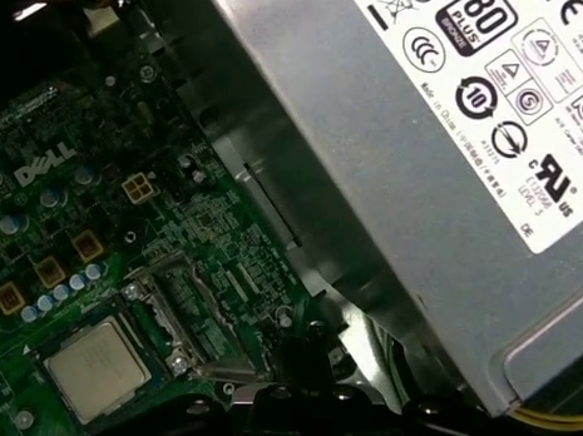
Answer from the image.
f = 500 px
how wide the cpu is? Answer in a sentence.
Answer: The width of the cpu is 3.2 centimetres.
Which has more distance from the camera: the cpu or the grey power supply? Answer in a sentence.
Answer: Comparing the cpu and the grey power supply, the more distant object is the cpu.
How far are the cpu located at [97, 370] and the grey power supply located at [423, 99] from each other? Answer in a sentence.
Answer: The distance separating the cpu and the grey power supply is roughly 17.8 centimetres.
